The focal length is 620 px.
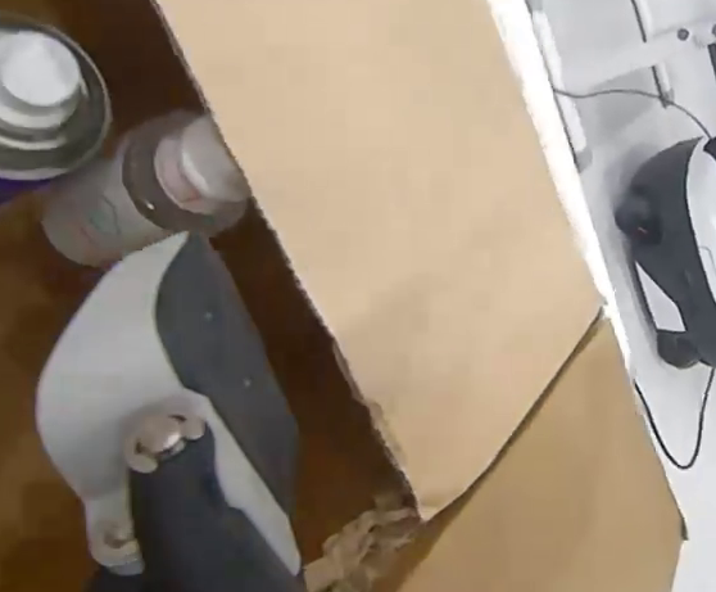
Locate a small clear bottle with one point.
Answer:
(140, 190)

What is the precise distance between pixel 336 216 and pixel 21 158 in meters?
0.082

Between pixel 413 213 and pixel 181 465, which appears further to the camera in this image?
pixel 413 213

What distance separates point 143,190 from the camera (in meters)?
0.198

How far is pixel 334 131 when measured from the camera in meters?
0.161

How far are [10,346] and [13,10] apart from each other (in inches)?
5.08

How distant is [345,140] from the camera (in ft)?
0.536

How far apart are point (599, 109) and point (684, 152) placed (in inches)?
11.04

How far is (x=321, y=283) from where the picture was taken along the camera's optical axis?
15.6 cm

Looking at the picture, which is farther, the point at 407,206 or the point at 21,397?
the point at 21,397

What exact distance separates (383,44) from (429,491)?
4.96 inches

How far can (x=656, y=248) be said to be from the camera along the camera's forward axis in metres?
1.610

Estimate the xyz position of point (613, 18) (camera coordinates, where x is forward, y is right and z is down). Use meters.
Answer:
(1.862, 0.829, -0.932)

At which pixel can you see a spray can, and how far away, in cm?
[0, 113], 16.6 cm

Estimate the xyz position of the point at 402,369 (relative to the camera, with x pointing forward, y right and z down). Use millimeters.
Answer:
(171, 12, 20)

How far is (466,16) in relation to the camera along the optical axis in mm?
196

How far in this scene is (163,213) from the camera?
0.201m

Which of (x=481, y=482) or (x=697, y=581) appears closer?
(x=481, y=482)

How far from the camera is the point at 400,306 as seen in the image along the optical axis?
6.76 inches
